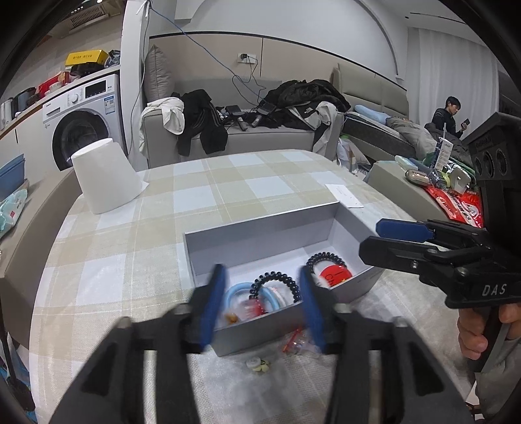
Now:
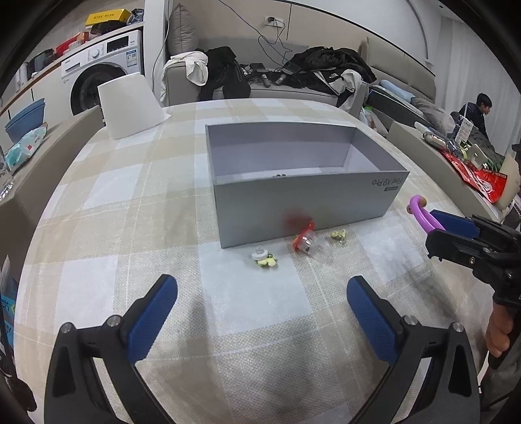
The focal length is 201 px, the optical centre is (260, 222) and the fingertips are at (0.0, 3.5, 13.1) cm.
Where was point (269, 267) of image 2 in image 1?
[263, 372]
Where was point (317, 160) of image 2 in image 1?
[302, 239]
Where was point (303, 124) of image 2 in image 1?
[284, 214]
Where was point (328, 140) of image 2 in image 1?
[310, 221]
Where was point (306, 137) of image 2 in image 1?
[290, 221]
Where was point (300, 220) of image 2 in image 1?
[288, 327]
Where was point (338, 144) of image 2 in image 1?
[321, 221]
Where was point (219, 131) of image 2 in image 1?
[198, 238]
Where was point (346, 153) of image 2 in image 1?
[330, 227]
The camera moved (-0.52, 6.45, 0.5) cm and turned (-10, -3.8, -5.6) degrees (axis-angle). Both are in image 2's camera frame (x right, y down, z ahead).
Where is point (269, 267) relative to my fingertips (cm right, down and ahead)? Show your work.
Match in image 1: (263, 372)
Lens distortion: too large to triangulate
Depth ≈ 14.9 cm
Right of the camera = (x - centre x) · depth / focal length = (269 - 260) · 14.9 / 201 = 0.7 cm
Down from the camera = (y - centre y) · depth / focal length = (267 - 222) · 14.9 / 201 = 3.3 cm
Offset = (right, down, depth) - fingertips = (0.7, 3.3, 14.9) - (0.0, 3.5, 13.1) = (0.7, -0.2, 1.8) cm
Would closing now pinch that exact spot? no
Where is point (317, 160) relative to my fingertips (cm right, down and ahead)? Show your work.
Match in image 1: (302, 239)
Lens distortion: too large to triangulate
Depth ≈ 23.6 cm
Right of the camera ≈ 7.2 cm
Down from the camera ≈ -7.7 cm
Offset = (right, down, depth) - fingertips = (7.2, -7.7, 23.6) - (0.0, 3.5, 13.1) = (7.2, -11.2, 10.5) cm
Would closing now pinch that exact spot? no
